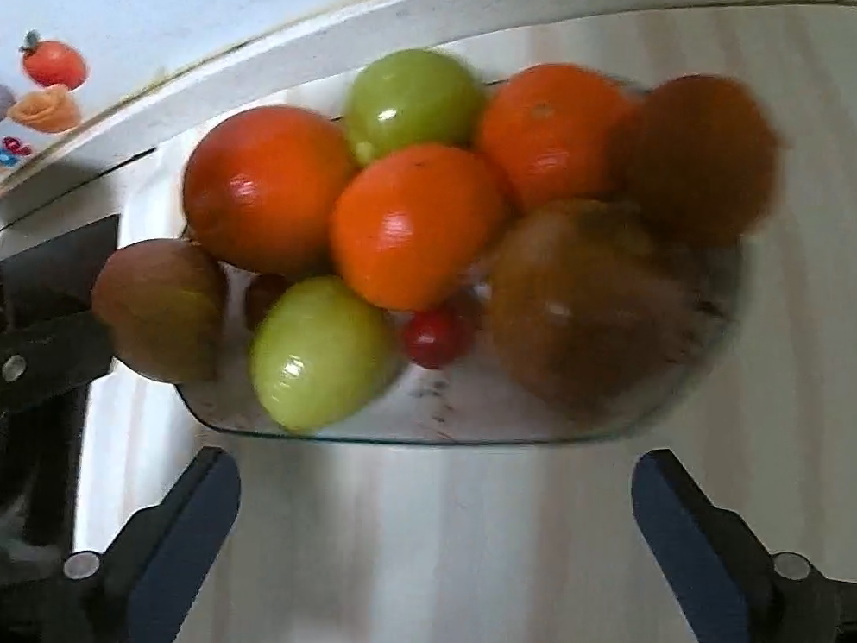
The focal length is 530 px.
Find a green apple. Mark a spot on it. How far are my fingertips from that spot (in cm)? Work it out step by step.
Where the fingertips would meet: at (438, 455), depth ≈ 12.9 cm
Green apple: at (322, 354), depth ≈ 18.2 cm
Ahead = object depth − fingertip depth = 18.2 − 12.9 = 5.3 cm
Right of the fingertips ≈ -4.0 cm
Down from the fingertips ≈ -2.1 cm
Distance = √(ahead² + right² + down²) = √(5.3² + (-4.0)² + (-2.1)²) = 7.0 cm
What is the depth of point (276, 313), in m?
0.191
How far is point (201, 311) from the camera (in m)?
0.208
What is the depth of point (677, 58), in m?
0.227
